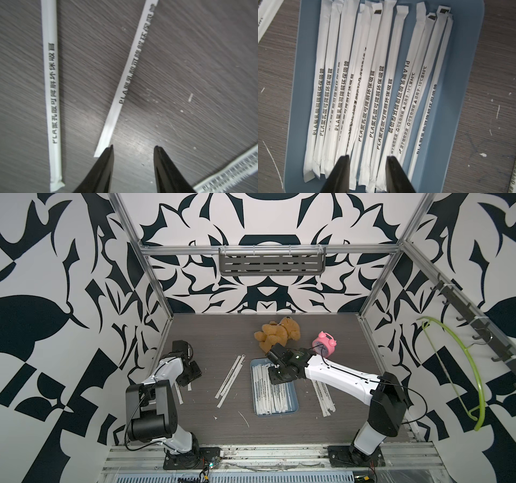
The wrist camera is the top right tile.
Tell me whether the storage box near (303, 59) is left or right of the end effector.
Left
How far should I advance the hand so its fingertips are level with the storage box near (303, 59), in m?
Roughly 0.105 metres
